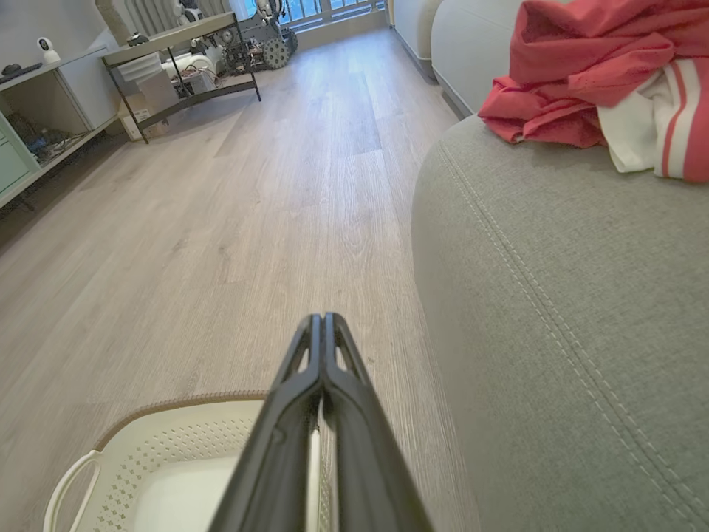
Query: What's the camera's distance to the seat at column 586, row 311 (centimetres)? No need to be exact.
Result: 23 cm
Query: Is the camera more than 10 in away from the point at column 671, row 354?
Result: no
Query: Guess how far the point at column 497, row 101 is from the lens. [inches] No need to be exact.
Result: 14 in
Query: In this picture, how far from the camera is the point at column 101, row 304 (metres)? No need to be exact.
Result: 0.93 m
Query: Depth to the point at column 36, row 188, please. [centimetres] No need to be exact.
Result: 185 cm
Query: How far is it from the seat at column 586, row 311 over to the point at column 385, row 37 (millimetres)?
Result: 3079 mm
